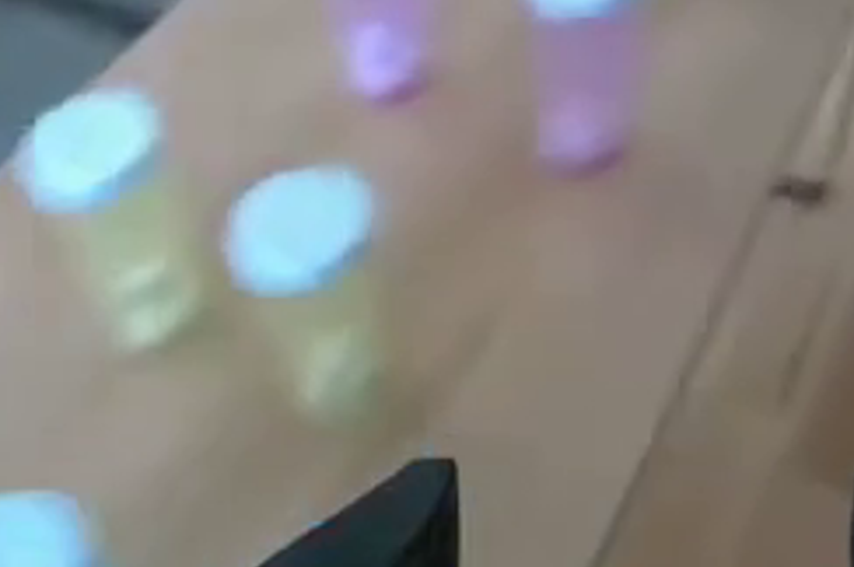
[request] Not the length, the width: how wide is the white cap at (299, 225)? I need it in inches. Answer in a sentence.
[reply] I'd estimate 1.1 inches.
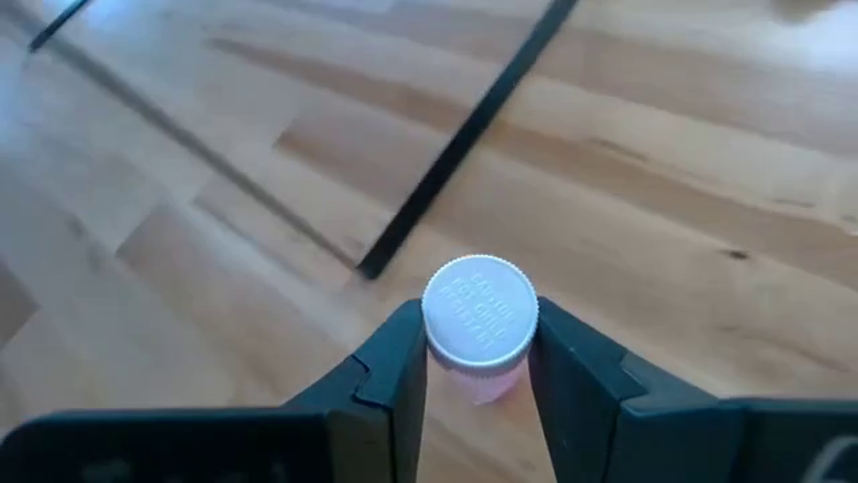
[request] Not the length, the width: how wide is the pink-based bottle? I need it in inches. Answer in a sentence.
[reply] I'd estimate 1.0 inches.
